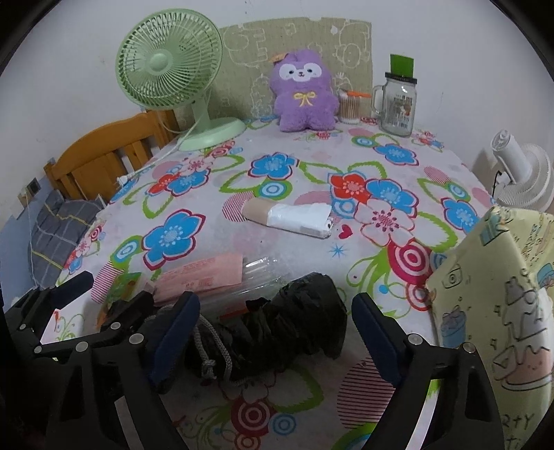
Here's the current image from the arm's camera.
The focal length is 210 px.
Question: If I'm looking through this camera, how far away is the black drawstring bag at (277, 329)? No need to be exact.
Answer: ~12 centimeters

Question: How far does the camera sit from the point at (124, 285)? No need to be exact.
Answer: ~15 centimeters

Question: Which is nearer in depth, the purple plush at (305, 92) or the floral table at (242, 242)?
Answer: The floral table

Question: Give an estimate of the distance between the purple plush at (305, 92) and the black drawstring bag at (277, 329). No need to be exact.
Answer: ~43 centimeters

Question: how far away is the point at (233, 225) from the camera in this shot
No need to be exact.
Answer: ~23 centimeters

Question: Please identify which of the point at (366, 248) and the point at (270, 230) is nearest the camera.
Answer: The point at (366, 248)

Question: Who is nearer to the camera, the point at (449, 195) or the point at (254, 148)?
Answer: The point at (449, 195)

